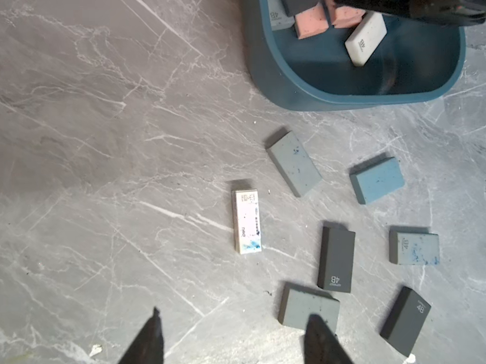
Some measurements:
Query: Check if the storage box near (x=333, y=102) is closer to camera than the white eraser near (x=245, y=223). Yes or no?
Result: yes
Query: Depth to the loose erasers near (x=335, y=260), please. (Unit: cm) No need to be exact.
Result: around 26 centimeters
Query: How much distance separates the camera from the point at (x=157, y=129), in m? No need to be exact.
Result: around 0.23 meters
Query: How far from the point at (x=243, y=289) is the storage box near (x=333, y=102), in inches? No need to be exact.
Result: around 6 inches
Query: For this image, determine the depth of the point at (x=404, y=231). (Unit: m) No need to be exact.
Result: around 0.29 meters
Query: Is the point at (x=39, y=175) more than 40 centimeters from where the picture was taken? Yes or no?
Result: no
